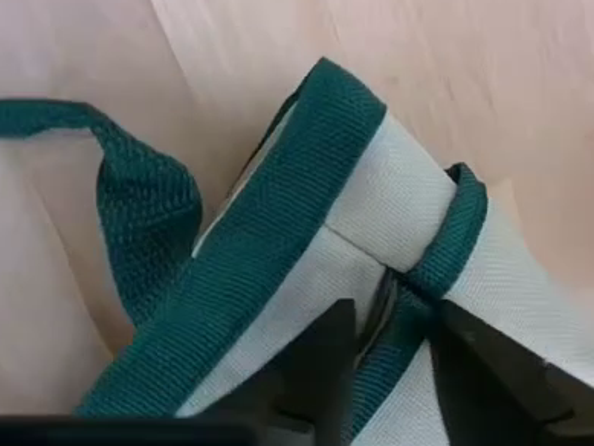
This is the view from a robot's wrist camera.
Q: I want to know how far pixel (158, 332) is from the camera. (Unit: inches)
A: 4.0
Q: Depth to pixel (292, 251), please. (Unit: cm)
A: 10.0
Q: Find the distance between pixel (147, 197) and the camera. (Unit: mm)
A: 137
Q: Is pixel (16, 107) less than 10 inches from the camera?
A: Yes
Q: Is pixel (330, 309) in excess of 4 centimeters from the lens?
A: Yes
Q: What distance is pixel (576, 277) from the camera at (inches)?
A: 7.7
